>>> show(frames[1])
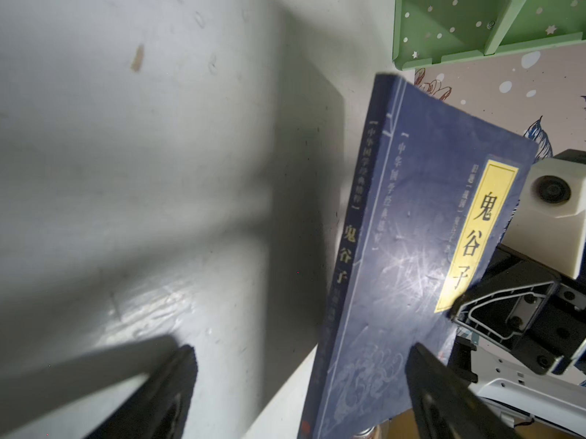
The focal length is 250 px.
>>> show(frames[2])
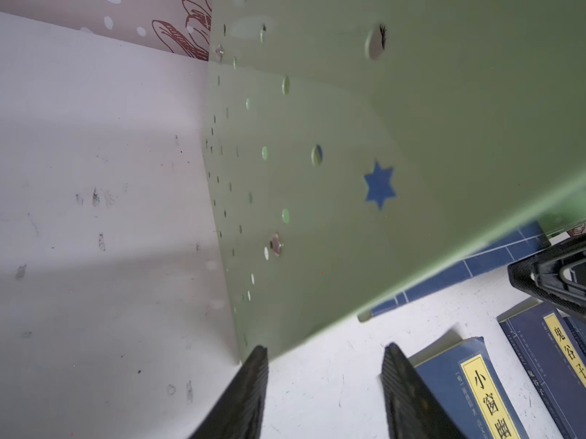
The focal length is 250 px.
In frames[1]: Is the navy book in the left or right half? right
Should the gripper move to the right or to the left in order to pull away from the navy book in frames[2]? left
